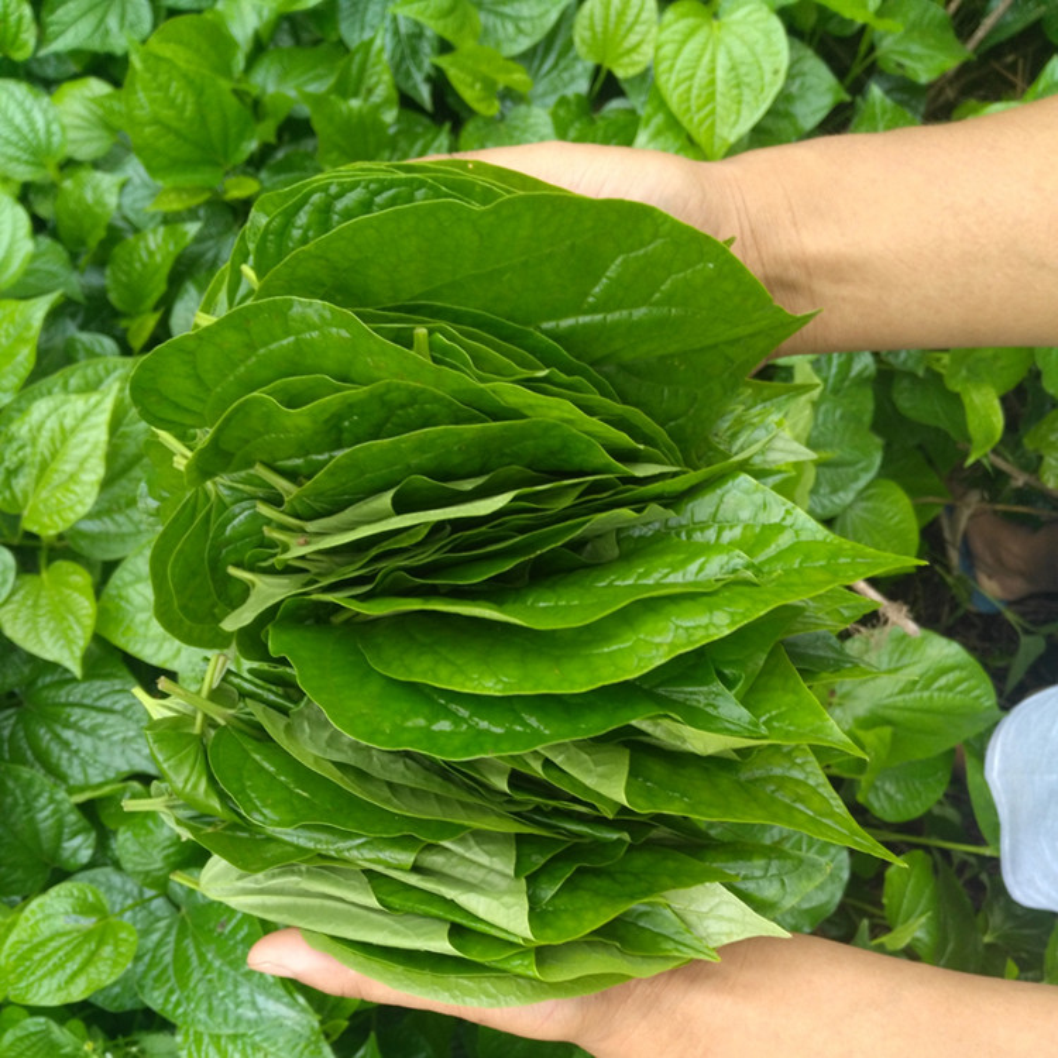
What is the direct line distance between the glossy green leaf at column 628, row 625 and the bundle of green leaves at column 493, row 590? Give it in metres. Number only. 0.047
